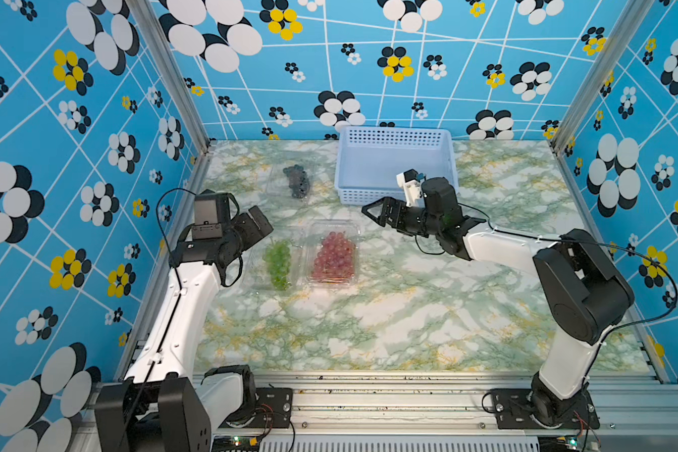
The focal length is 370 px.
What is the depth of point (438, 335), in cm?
85.1
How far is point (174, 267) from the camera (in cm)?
54.5
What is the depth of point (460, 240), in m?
0.696
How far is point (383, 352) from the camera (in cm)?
82.7
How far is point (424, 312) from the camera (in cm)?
88.3
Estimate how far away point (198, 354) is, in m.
0.822
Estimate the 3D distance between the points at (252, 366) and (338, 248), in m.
0.319
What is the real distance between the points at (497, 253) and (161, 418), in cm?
51.6
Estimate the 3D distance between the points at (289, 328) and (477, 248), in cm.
47.3
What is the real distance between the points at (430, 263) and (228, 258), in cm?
53.9
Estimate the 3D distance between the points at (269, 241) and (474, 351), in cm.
56.0
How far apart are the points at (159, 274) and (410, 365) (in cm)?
68.9
